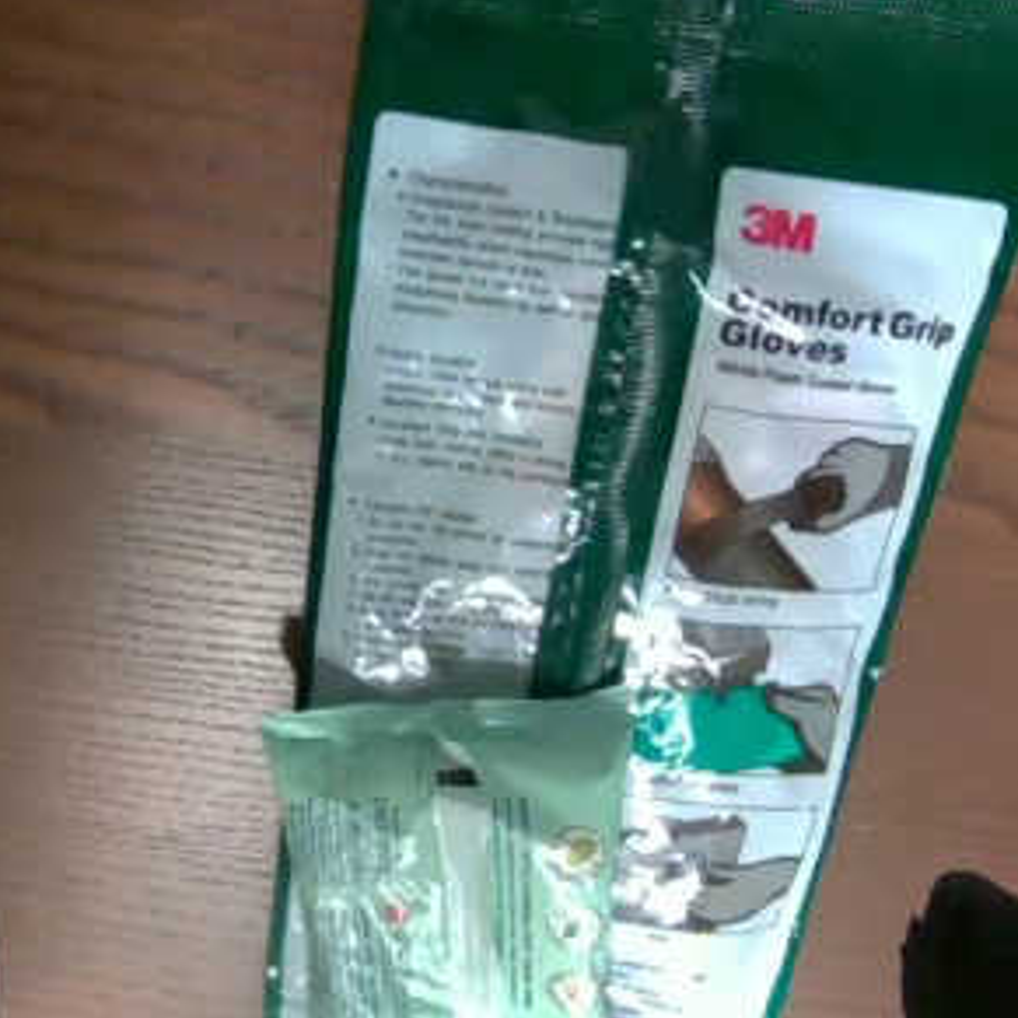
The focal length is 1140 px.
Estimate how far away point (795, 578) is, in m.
0.25
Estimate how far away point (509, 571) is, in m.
0.25
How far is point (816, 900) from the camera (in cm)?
30.1
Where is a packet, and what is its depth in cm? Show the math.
Pixel: (449, 858)
Opposite edges: (310, 930), (610, 913)
Apparent size = √((610 − 310)² + (930 − 913)²) = 300 px
True size ≈ 6.9 cm
Depth = focal length × true size / apparent size = 1140 × 6.9 / 300 = 26.2 cm
